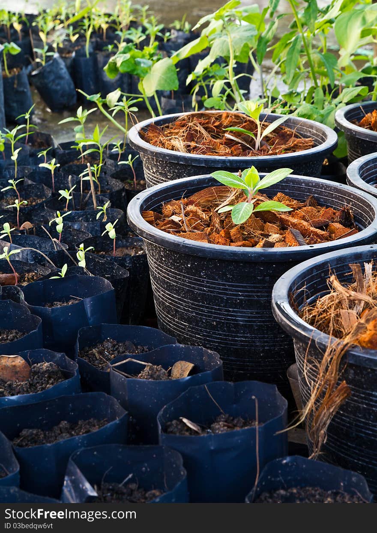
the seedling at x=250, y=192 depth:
1.097 metres.
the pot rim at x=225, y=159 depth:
1.250 metres.
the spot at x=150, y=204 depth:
1.197 metres.
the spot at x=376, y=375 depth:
0.866 metres.
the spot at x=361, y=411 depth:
0.890 metres.
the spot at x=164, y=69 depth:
1.568 metres.
